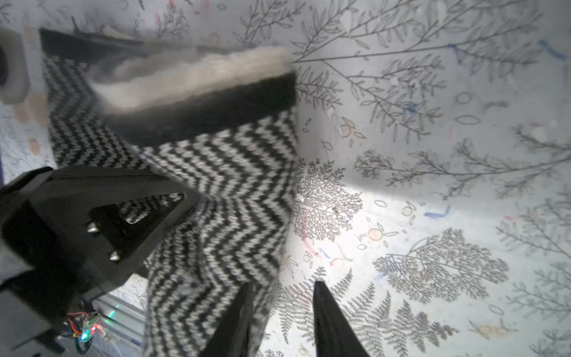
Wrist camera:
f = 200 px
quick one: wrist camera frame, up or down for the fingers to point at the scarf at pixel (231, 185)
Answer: up
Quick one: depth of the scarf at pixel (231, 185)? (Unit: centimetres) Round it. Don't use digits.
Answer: eleven centimetres
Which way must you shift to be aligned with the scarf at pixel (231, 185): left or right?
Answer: left
